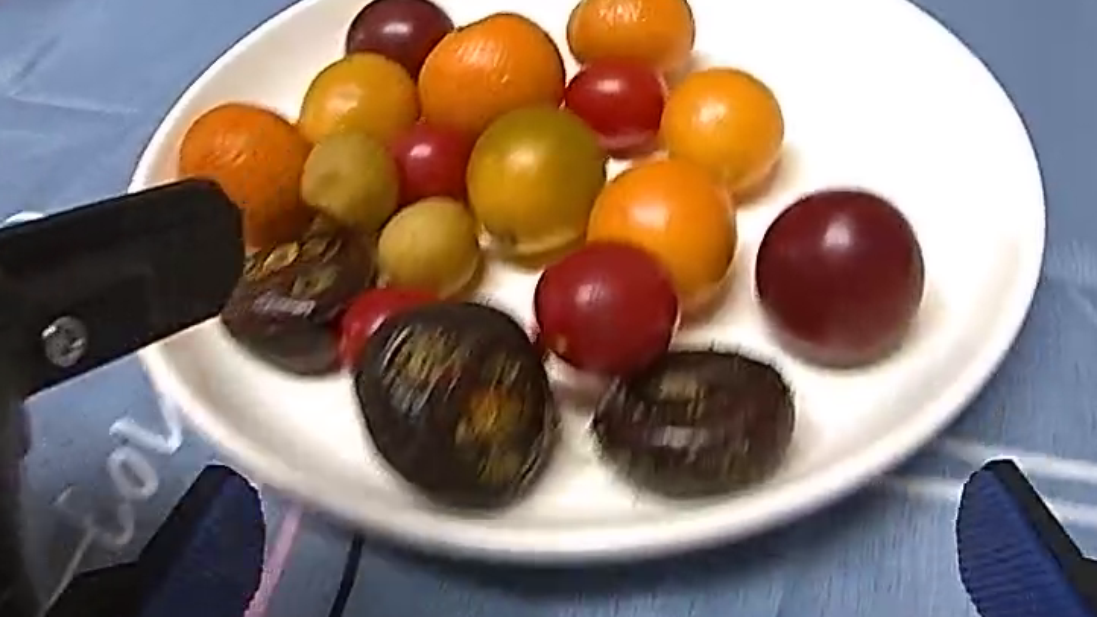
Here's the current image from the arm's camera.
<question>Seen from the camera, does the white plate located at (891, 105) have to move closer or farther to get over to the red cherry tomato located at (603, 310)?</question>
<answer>Closer</answer>
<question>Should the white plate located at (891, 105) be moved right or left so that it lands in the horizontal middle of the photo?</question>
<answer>Left</answer>
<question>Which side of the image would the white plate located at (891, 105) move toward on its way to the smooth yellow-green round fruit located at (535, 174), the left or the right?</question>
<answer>Left</answer>
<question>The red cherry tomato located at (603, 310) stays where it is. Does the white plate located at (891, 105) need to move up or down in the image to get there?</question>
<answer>Down</answer>
